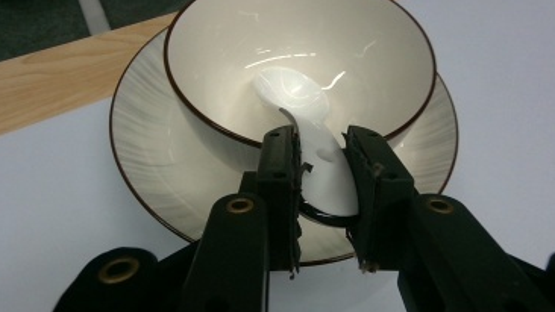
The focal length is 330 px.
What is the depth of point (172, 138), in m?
0.181
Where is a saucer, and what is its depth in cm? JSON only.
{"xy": [179, 177], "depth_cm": 17.0}
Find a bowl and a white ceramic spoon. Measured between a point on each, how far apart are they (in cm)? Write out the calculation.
Bowl: pixel (307, 21), depth: about 18.0 cm
White ceramic spoon: pixel (288, 91), depth: about 17.7 cm
Difference in the image plane: about 4.0 cm
Depth difference = 18.0 - 17.7 = 0.3 cm
Straight-line distance = sqrt(difference in the image plane^2 + depth difference^2) = sqrt(4.0^2 + 0.3^2) = 4.0 cm
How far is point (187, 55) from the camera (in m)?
0.147
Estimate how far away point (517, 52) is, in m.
0.259
